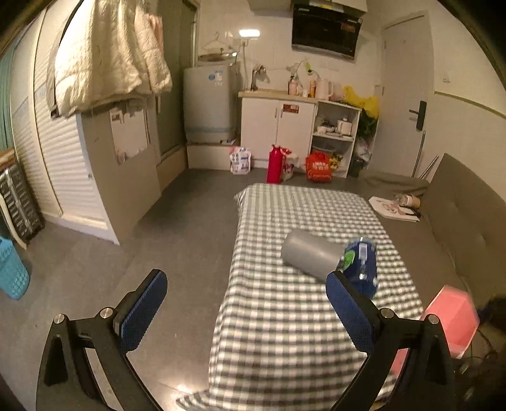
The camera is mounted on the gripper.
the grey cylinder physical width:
65 mm
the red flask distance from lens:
1629 mm
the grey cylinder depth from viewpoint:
305 mm
